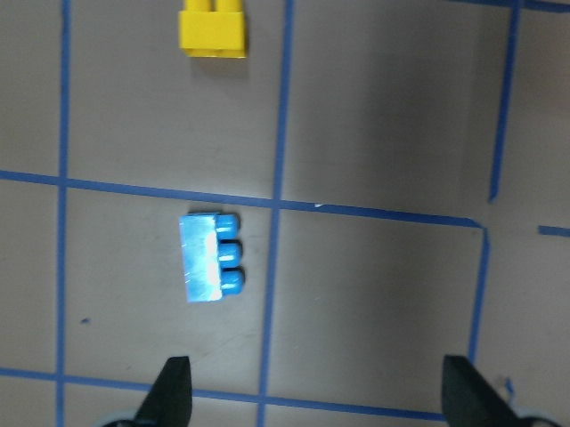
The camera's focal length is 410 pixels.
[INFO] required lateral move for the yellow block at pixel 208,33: Left.
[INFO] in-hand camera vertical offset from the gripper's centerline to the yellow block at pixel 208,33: Up by 0.210m.
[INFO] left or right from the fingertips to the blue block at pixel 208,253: Left.
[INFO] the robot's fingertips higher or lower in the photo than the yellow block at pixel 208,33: Lower.
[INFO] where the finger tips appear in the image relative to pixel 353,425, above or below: Above.
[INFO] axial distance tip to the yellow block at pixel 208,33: 0.278m.
